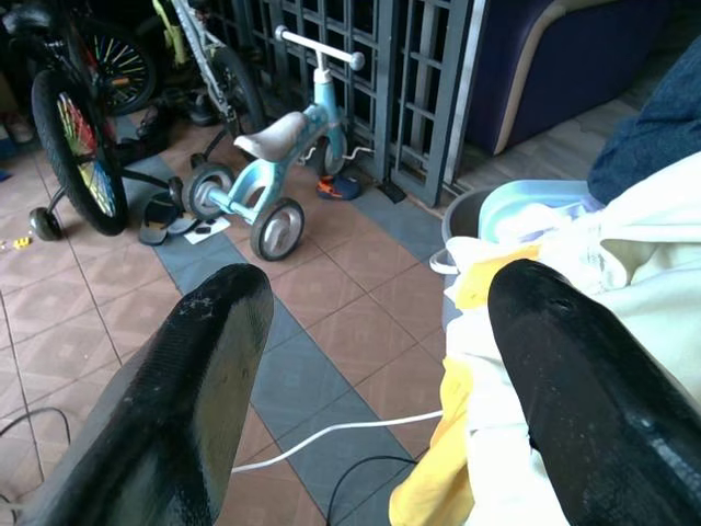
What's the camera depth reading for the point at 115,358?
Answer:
Approximately 1.001 m
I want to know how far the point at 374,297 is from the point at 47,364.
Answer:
Approximately 0.755 m
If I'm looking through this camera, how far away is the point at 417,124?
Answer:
Approximately 1.269 m
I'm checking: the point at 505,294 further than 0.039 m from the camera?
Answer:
Yes
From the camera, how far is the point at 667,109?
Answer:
Approximately 0.254 m
